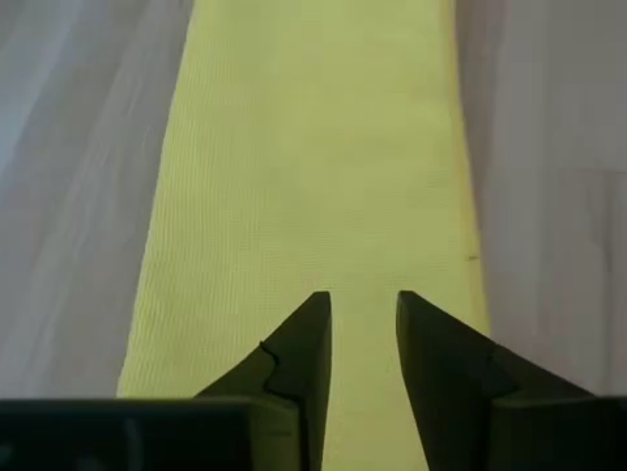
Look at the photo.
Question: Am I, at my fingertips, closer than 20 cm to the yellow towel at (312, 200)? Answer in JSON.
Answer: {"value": true}

